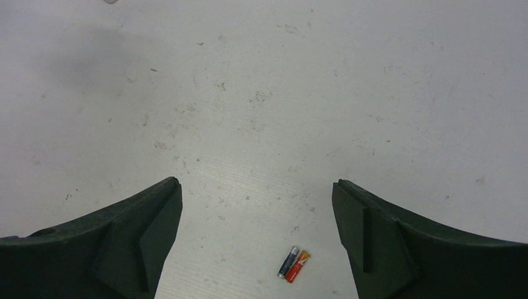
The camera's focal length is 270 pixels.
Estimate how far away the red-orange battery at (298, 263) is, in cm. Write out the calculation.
Real size ≈ 4.4 cm
Endpoints: (287, 281), (307, 252)
Size in the image = √((307 − 287)² + (281 − 252)²) = 35 px
Depth = focal length × real size ÷ size in the image = 270 × 4.4 ÷ 35 = 33.9 cm
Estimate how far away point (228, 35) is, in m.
0.473
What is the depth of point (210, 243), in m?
0.363
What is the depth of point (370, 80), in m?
0.428
